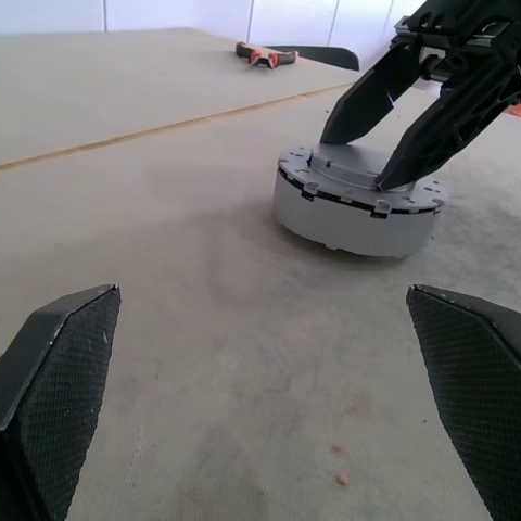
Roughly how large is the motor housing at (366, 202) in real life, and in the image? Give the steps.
True span ≈ 8.9 cm
Opposite edges: (275, 182), (439, 218)
Span in the image = √((439 − 275)² + (218 − 182)²) = 168 px
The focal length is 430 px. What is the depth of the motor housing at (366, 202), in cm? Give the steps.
Distance from the camera = focal length × true span / span in the image = 430 × 8.9 / 168 = 22.8 cm
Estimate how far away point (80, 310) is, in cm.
7.8
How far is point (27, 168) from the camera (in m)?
0.27
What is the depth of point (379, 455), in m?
0.14
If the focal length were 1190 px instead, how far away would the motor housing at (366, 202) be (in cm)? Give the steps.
Distance from the camera = focal length × true span / span in the image = 1190 × 8.9 / 168 = 63.0 cm
